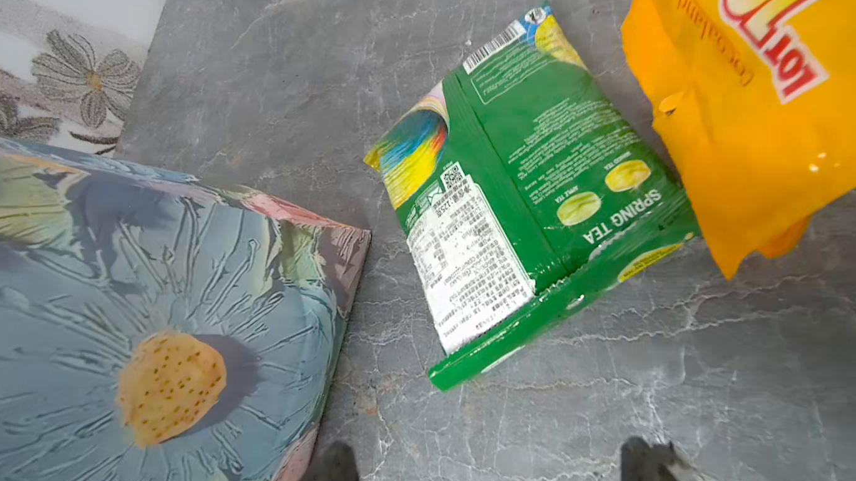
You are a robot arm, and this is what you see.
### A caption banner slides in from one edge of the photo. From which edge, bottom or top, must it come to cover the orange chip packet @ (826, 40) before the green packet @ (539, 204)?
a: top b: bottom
a

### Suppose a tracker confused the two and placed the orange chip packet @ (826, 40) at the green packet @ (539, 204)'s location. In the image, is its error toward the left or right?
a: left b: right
a

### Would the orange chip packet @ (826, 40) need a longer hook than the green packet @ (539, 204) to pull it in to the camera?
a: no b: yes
a

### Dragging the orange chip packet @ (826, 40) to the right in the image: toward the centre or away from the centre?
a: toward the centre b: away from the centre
b

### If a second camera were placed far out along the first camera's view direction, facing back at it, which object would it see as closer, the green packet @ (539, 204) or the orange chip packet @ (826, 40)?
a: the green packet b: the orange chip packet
a

